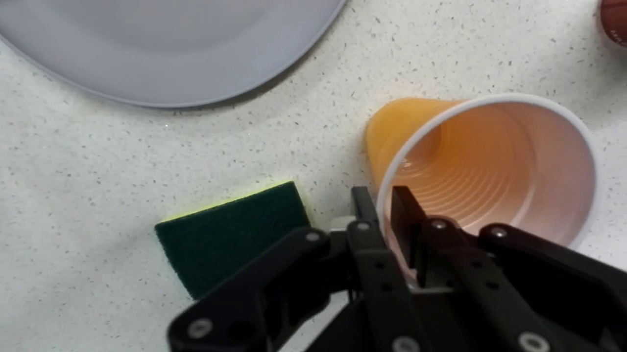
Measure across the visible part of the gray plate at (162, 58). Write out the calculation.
Physical size ~ 17.7 cm
Opposite edges: (22, 54), (304, 54)
Size in the image = 304 - 22 = 282 px
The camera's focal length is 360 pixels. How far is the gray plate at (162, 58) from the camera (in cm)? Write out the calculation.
Depth = focal length * physical size / size in the image = 360 * 17.7 / 282 = 22.6 cm
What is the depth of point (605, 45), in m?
0.235
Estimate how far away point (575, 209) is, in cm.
15.8
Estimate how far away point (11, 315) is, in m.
0.301
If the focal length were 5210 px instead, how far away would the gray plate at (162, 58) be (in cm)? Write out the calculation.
Depth = focal length * physical size / size in the image = 5210 * 17.7 / 282 = 327.0 cm
